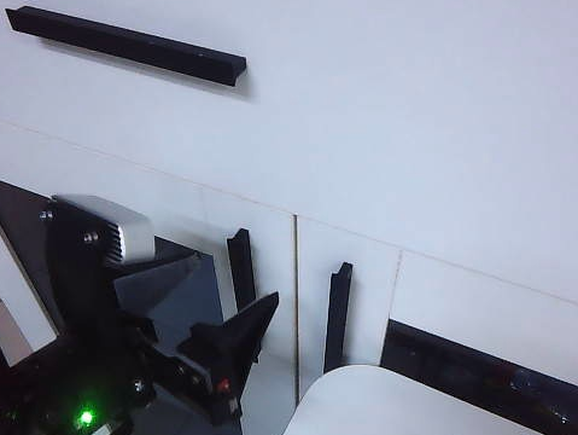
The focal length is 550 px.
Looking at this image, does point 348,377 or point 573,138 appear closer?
point 573,138

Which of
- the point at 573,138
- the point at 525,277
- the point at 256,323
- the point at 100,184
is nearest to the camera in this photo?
the point at 573,138

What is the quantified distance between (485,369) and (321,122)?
7.83 inches

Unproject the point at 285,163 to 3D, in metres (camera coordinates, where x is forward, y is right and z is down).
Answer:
(0.314, -0.002, -0.031)

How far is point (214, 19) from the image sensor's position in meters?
0.273

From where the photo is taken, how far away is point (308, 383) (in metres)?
0.467

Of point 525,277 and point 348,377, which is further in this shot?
point 348,377

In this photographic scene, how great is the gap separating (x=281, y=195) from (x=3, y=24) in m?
0.201

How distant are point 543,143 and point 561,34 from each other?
0.048 meters

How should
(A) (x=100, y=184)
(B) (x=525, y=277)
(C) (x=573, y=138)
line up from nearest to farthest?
(C) (x=573, y=138) < (B) (x=525, y=277) < (A) (x=100, y=184)

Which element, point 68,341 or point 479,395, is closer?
point 68,341

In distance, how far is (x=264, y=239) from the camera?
0.367 meters

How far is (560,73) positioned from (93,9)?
0.773 feet

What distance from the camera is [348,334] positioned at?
0.392 meters

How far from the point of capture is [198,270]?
425 millimetres

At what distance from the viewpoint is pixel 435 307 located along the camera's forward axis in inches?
13.22

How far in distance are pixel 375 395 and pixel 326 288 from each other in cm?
8.1

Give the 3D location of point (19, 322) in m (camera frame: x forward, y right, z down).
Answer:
(0.698, -0.340, 0.132)

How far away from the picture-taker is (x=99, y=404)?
295 mm

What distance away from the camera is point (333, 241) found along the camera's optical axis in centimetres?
33.8

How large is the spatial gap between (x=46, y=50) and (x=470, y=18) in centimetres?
25.3

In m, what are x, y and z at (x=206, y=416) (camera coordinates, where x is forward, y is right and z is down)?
(0.290, -0.044, 0.106)

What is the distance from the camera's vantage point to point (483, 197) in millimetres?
268
